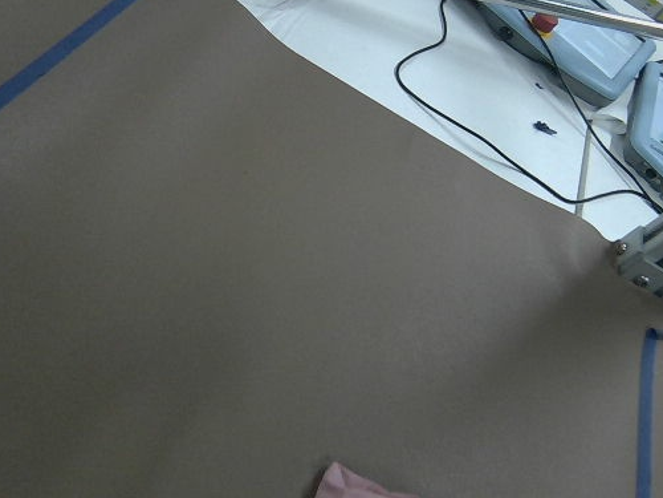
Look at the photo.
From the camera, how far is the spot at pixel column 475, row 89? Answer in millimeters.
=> 667 millimeters
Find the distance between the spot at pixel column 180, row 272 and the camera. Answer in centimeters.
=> 30.0 centimeters
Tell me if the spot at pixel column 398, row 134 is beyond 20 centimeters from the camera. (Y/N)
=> Y
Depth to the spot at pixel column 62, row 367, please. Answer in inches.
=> 10.1 inches
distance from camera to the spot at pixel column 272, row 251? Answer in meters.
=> 0.326 meters
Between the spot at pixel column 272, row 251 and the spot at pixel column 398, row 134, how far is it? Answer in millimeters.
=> 140 millimeters
